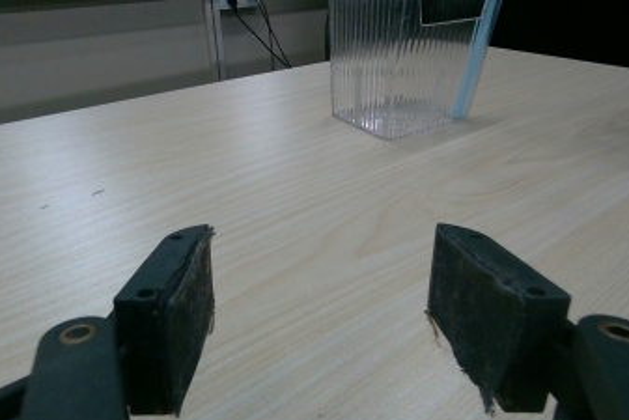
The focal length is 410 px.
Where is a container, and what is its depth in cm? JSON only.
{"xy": [407, 43], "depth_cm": 27.9}
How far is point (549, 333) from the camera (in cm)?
6.6
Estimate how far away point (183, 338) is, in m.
0.079
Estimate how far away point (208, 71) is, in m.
1.567
